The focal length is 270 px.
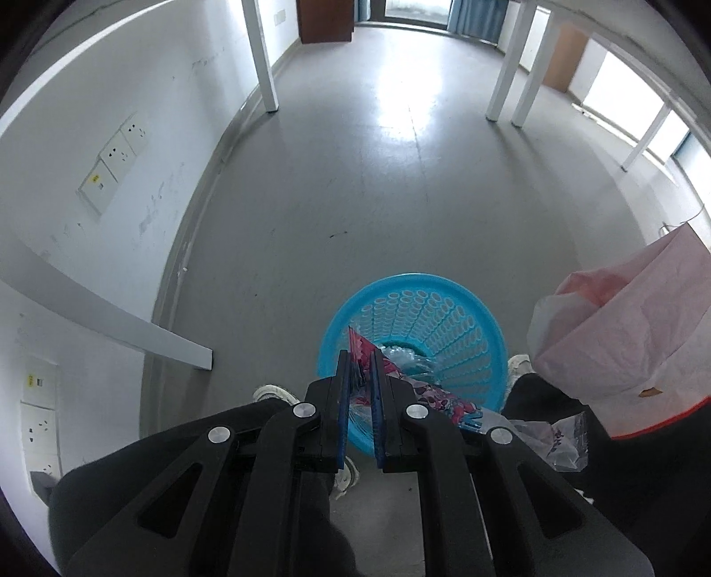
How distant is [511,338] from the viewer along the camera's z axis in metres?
0.617

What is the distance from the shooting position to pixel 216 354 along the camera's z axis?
59.1 cm

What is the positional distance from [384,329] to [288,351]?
228 mm

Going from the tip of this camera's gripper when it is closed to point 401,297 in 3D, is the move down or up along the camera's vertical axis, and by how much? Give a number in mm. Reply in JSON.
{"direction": "up", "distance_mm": 29}

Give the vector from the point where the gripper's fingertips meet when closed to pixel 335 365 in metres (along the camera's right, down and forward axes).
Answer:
(-0.032, 0.063, 0.234)

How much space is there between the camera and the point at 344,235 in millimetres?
724

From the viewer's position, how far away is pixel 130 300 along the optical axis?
470mm

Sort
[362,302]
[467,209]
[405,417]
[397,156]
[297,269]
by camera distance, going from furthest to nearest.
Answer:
[397,156], [467,209], [297,269], [362,302], [405,417]

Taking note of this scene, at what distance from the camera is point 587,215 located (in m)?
0.800

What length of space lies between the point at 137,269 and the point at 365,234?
0.603 m

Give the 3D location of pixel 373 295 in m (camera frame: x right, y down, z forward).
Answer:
(0.021, 0.002, 0.398)

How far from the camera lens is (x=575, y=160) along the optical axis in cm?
95.2

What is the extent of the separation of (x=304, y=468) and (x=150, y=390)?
69.9 cm

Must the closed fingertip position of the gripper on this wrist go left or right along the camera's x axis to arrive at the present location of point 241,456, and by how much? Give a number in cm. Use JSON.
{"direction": "left", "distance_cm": 3.4}

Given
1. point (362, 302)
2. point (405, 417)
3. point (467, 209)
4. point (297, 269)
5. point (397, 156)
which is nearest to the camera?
point (405, 417)

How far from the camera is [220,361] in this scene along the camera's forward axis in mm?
584

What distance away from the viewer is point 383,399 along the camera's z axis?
0.087 m

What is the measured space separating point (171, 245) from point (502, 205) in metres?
1.029

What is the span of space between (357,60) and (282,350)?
1.760 m

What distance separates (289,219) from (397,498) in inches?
30.39

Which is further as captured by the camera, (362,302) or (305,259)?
(305,259)

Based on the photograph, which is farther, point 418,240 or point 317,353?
point 418,240

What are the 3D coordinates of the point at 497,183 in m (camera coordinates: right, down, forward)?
(0.488, -0.392, 0.824)

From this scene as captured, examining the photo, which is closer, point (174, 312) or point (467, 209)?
point (174, 312)

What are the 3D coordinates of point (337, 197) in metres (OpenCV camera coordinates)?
(-0.065, -0.288, 0.778)

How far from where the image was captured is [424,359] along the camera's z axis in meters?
0.550

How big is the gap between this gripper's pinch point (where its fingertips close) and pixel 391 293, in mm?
287
